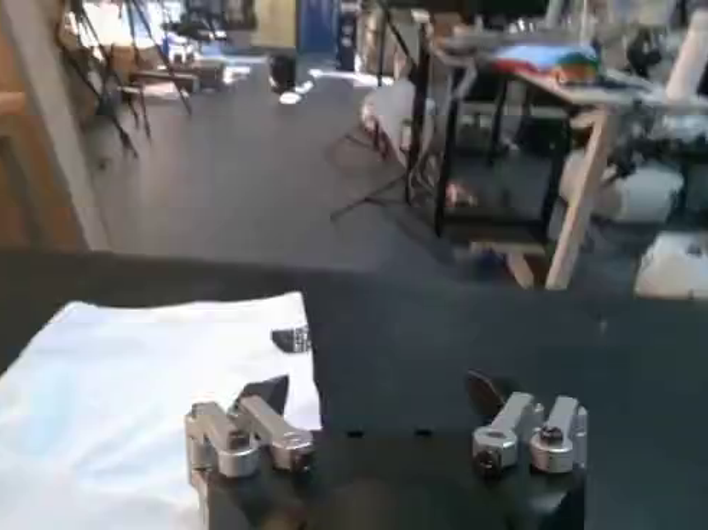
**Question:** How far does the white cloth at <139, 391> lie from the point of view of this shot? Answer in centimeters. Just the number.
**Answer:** 29.3

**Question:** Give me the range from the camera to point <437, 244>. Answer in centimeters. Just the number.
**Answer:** 234.2

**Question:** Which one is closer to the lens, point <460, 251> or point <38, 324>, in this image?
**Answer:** point <38, 324>

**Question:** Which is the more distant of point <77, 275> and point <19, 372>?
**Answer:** point <77, 275>

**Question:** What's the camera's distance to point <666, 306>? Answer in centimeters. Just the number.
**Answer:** 39.9

